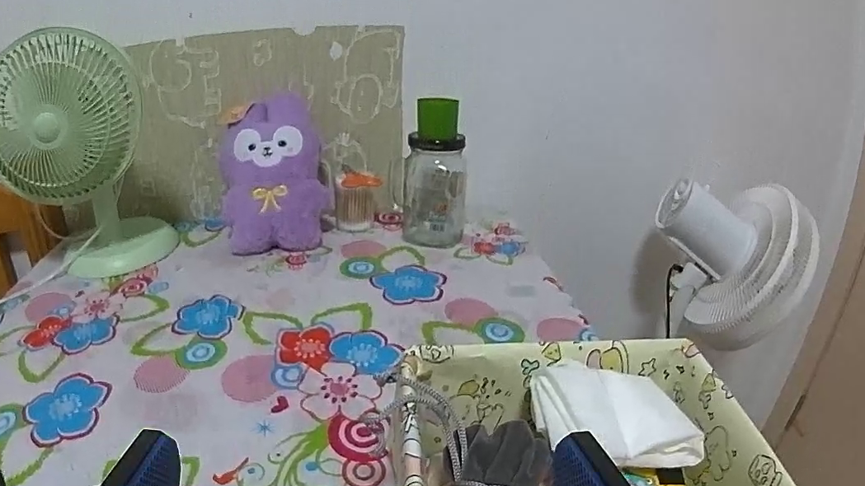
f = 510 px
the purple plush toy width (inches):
4.7
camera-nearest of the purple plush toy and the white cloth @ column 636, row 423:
white cloth
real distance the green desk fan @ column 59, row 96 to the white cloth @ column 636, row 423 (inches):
23.3
